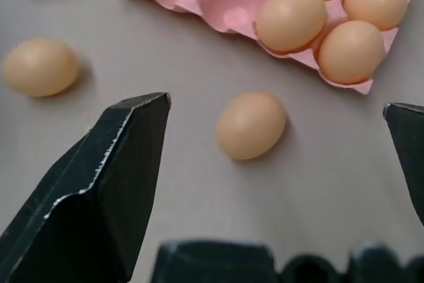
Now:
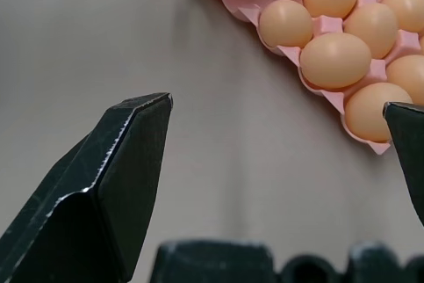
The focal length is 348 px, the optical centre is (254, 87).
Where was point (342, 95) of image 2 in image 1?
[311, 50]
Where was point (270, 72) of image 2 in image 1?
[233, 52]
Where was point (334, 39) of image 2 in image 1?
[283, 0]
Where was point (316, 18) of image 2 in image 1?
out of view
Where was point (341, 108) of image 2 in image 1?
[314, 64]
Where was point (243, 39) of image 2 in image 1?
[193, 29]
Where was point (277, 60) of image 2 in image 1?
[235, 37]
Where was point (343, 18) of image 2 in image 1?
out of view
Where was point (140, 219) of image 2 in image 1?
on the gripper
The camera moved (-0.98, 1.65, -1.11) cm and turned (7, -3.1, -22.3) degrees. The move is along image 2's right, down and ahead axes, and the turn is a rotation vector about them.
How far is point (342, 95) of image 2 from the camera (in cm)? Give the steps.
Same point in image 1: (311, 50)
Lens distortion: small
Without the rotation = (311, 50) rotated by (-7, 3.1, 22.3) degrees = (332, 120)
Shift in y = 120 - 95 = 25 px
Pixels from centre = 120 - 87 = 33 px
Depth = (focal length * move down - pixels from centre * move ahead) / shift = (348 * 1.65 - 33 * (-1.11)) / 25 = (574.2 - (-36.63)) / 25 = 610.83 / 25 = 24.4 cm
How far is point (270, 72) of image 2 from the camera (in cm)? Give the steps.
Same point in image 1: (233, 52)
Lens distortion: small
Without the rotation = (233, 52) rotated by (-7, 3.1, 22.3) degrees = (258, 92)
Shift in y = 92 - 72 = 20 px
Pixels from centre = 92 - 87 = 5 px
Depth = (focal length * move down - pixels from centre * move ahead) / shift = (348 * 1.65 - 5 * (-1.11)) / 20 = (574.2 - (-5.55)) / 20 = 579.75 / 20 = 29.0 cm
